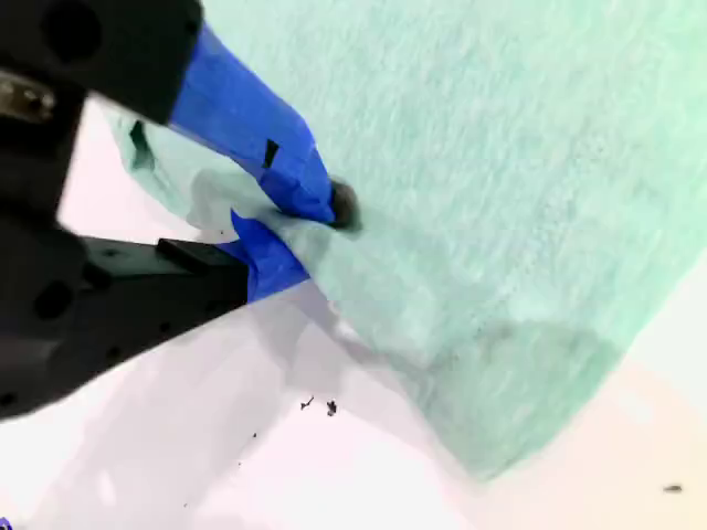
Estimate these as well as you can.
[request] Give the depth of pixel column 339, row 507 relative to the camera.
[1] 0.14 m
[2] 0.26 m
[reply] 1
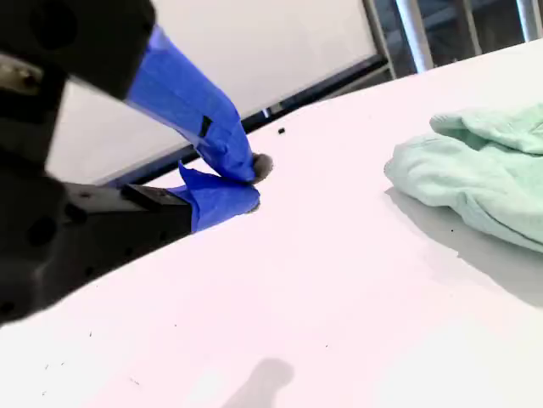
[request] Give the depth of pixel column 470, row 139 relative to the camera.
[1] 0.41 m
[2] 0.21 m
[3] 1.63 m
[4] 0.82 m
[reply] 2
